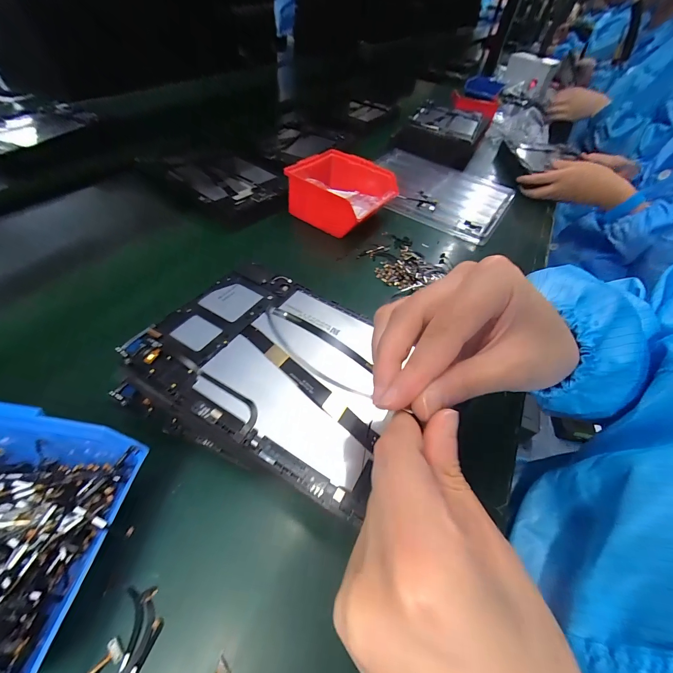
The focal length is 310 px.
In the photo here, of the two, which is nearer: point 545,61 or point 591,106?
point 591,106

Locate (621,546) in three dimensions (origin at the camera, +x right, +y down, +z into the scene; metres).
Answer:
(0.150, 0.110, 0.164)

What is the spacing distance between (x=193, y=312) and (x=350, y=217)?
0.244m

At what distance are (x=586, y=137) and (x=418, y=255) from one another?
0.803 meters

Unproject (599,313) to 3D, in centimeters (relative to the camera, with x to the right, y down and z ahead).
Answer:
(14.8, -1.3, 17.5)

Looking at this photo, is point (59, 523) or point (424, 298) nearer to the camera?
point (424, 298)

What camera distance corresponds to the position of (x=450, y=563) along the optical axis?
0.250 feet

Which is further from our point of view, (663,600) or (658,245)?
(658,245)

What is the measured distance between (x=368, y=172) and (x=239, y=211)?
209mm

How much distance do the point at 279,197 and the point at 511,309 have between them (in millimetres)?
426

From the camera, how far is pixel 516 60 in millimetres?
1090

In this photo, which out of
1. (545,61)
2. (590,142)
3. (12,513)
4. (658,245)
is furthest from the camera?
(545,61)

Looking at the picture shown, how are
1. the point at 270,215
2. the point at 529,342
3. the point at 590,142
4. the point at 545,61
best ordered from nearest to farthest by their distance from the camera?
1. the point at 529,342
2. the point at 270,215
3. the point at 590,142
4. the point at 545,61

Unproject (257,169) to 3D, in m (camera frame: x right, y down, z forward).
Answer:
(-0.137, -0.288, 0.539)

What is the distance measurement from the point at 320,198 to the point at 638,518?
0.413 m

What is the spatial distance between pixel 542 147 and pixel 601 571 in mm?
836

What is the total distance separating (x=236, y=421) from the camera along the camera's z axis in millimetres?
208

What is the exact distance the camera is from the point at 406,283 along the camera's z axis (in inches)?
15.67

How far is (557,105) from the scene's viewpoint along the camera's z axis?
0.831 meters

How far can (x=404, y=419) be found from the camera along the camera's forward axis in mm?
121

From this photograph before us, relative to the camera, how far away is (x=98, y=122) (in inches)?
23.87

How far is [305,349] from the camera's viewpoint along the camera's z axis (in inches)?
11.05

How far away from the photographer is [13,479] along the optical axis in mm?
207
